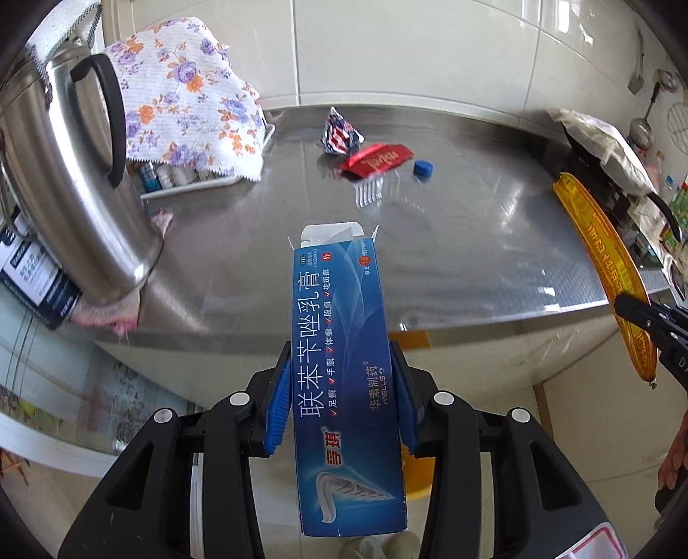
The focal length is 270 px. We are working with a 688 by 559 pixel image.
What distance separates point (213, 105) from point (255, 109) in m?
0.08

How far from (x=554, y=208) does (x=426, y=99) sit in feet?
1.25

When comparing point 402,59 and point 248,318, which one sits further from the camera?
point 402,59

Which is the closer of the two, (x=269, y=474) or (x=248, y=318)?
(x=248, y=318)

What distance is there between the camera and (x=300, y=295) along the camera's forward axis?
118mm

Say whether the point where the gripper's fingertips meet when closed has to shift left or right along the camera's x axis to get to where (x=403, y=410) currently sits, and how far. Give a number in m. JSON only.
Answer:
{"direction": "right", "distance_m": 0.021}

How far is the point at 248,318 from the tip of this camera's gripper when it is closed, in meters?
0.14

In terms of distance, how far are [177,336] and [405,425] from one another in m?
0.24

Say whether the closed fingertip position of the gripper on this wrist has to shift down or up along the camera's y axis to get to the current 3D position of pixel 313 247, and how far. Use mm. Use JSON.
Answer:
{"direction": "up", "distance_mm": 52}

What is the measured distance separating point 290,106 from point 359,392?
0.63 m

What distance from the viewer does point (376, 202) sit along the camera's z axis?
0.34 m

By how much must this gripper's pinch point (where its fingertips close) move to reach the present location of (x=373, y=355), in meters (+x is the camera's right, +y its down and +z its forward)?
(0.012, -0.006, -0.030)

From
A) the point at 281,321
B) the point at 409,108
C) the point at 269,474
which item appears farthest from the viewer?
the point at 269,474

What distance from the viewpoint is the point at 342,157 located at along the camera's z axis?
0.43 m

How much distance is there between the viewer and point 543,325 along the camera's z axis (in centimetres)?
25.4

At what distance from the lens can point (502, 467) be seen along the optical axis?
5.1cm

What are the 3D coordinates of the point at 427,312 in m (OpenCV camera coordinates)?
(0.080, 0.029, 0.238)

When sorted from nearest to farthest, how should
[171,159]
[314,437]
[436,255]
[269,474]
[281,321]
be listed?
1. [314,437]
2. [281,321]
3. [436,255]
4. [171,159]
5. [269,474]

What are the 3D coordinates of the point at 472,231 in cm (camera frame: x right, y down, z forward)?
(16.8, -6.5, 30.8)

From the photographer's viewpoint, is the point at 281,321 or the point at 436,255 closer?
the point at 281,321

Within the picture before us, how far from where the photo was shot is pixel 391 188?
36.5cm

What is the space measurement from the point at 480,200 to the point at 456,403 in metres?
0.37

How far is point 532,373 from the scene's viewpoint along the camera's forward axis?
56.6 centimetres

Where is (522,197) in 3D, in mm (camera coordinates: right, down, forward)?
(320, -150, 371)

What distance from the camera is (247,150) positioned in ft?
1.26

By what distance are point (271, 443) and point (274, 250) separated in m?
0.24

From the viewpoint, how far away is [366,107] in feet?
1.70
